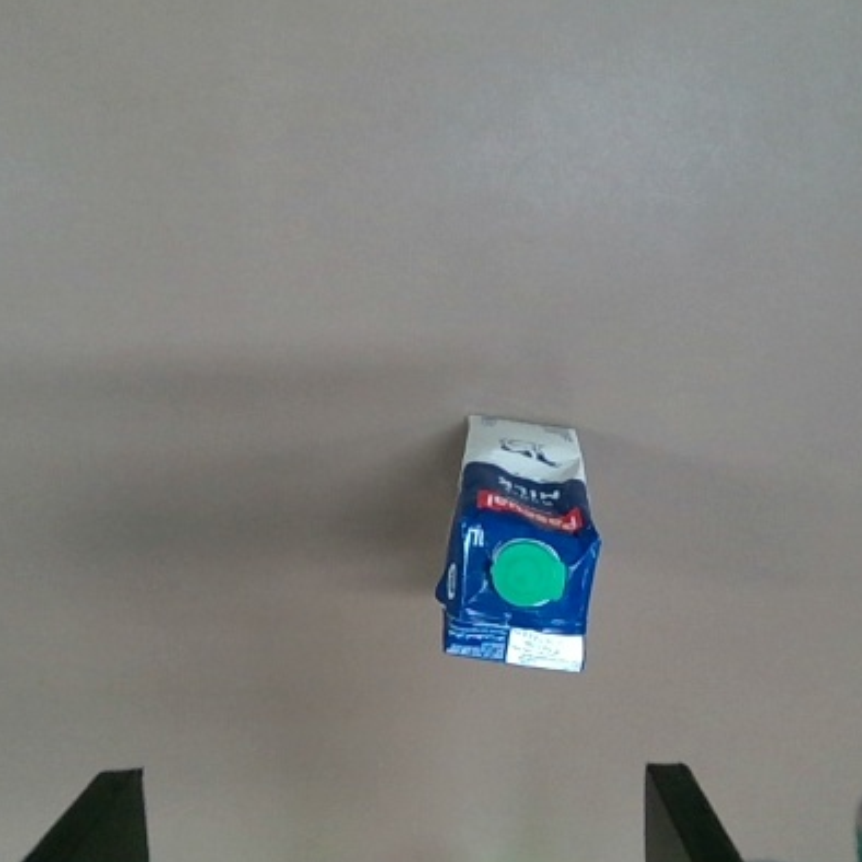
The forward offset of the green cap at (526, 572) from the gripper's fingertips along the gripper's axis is 0.239 m.
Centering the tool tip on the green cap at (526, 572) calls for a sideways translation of 0.049 m to the right.
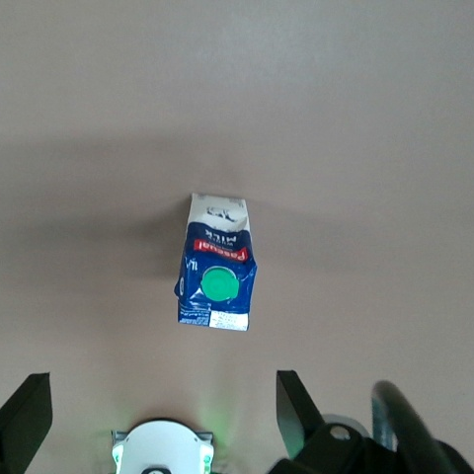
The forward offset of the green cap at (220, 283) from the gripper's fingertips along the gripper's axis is 0.194 m.
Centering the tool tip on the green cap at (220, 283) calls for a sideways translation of 0.042 m to the right.
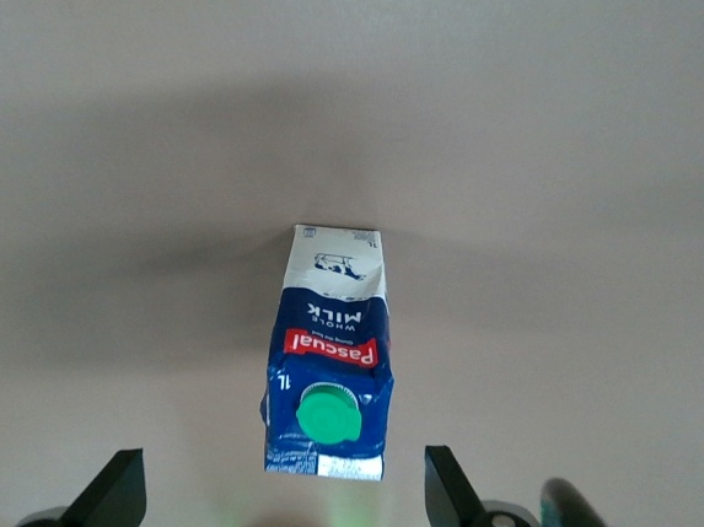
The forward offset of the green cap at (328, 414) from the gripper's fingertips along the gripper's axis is 0.088 m.
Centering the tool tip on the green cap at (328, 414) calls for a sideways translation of 0.018 m to the right.
